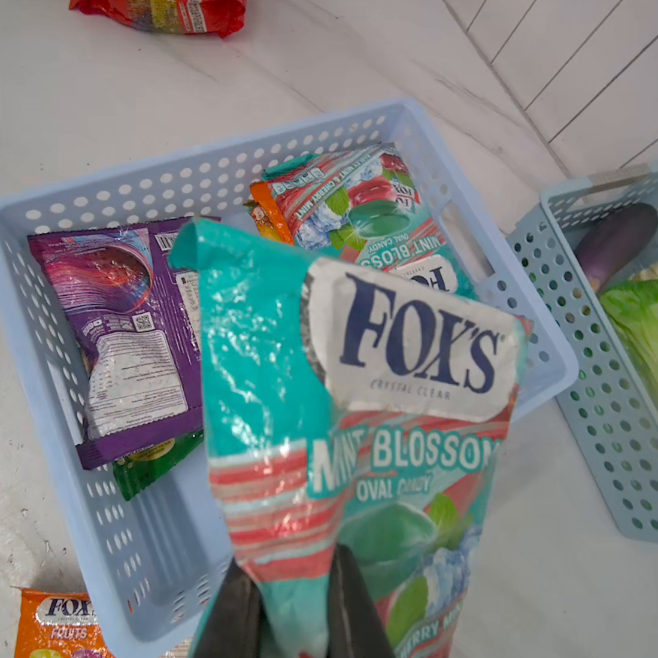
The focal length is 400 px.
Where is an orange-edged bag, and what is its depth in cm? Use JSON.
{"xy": [182, 8], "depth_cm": 38.8}
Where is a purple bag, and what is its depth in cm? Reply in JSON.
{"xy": [130, 302], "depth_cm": 27.2}
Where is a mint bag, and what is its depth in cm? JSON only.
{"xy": [362, 372], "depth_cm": 7.8}
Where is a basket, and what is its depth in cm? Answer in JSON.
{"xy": [154, 552], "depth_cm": 27.2}
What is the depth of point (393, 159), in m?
0.349
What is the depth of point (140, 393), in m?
0.252
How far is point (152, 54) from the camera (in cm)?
40.9
